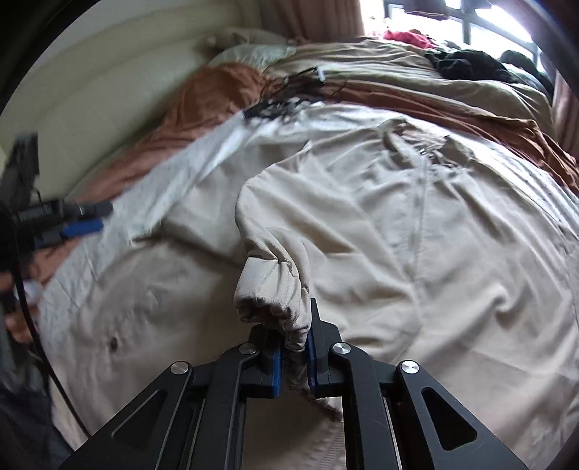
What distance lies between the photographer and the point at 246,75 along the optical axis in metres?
0.626

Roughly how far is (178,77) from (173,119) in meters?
0.373

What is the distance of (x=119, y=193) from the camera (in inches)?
16.27

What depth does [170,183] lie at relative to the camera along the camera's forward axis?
0.370 metres

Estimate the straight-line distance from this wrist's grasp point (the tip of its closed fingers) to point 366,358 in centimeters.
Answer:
6.5

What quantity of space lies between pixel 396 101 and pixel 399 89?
7.6 centimetres

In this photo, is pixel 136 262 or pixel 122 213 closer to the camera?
pixel 136 262

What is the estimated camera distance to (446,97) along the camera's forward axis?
0.441 metres

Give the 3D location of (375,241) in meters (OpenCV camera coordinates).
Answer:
(0.083, -0.008, 0.211)

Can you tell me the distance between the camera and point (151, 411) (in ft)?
0.143

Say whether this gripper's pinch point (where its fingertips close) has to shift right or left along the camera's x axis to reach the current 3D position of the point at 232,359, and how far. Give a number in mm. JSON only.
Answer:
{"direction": "left", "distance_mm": 22}

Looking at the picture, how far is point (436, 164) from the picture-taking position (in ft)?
0.950

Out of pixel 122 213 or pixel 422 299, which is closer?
pixel 422 299

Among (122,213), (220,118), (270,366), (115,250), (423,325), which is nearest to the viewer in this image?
(270,366)

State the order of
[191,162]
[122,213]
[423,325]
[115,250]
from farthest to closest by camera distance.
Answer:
[191,162], [122,213], [115,250], [423,325]

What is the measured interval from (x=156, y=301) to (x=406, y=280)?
25.3 centimetres

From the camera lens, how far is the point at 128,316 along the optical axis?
0.626 feet

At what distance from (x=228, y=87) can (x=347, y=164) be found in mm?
634

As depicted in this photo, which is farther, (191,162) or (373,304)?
(191,162)

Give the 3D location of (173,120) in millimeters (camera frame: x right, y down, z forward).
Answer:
(-424, -464, 624)

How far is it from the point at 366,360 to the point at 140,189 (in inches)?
20.04

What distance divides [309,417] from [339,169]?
0.302m

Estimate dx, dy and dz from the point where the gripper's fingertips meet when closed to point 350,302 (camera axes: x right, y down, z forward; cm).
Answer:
(4.5, 0.6, 4.1)

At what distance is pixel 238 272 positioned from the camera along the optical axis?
0.219 m

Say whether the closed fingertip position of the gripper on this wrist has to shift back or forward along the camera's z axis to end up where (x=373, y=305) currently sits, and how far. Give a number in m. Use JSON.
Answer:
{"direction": "forward", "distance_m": 0.037}

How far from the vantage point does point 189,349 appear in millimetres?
166

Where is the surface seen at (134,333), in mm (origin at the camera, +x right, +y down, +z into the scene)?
(-163, 87, 176)
